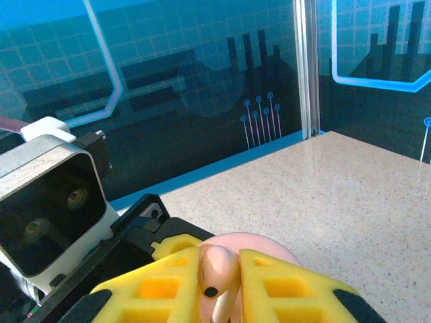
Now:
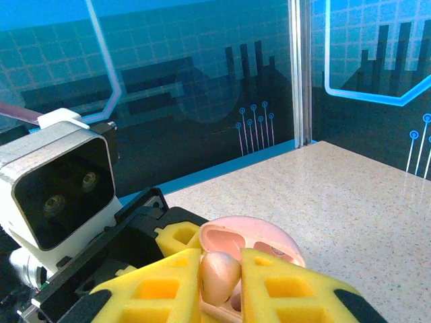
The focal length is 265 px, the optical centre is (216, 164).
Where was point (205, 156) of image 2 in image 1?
[211, 151]
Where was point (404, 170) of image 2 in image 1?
[418, 159]
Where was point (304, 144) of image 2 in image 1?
[312, 135]
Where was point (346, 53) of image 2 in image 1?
[354, 38]
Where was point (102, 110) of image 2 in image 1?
[104, 108]
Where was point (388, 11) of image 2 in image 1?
out of view
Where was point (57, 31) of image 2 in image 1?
[55, 29]
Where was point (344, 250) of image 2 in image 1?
[355, 245]
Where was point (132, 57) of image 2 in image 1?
[132, 52]
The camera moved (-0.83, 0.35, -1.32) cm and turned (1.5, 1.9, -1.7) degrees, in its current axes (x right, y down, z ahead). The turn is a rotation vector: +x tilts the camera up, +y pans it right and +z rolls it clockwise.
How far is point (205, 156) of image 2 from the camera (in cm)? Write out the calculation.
In image 1: (211, 151)
Lens distortion: small
Corrected for the turn = (211, 151) rotated by (-1.5, -1.9, 1.7) degrees = (202, 158)
Shift in x = 202 − 205 = -3 px, too small to triangulate
Depth by eye ≈ 75.6 cm
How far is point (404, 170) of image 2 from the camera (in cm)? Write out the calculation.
In image 1: (418, 159)
Lens distortion: small
Corrected for the turn = (418, 159) rotated by (-1.5, -1.9, 1.7) degrees = (404, 172)
Shift in y = 172 − 170 = 2 px, too small to triangulate
Depth by eye ≈ 57.5 cm
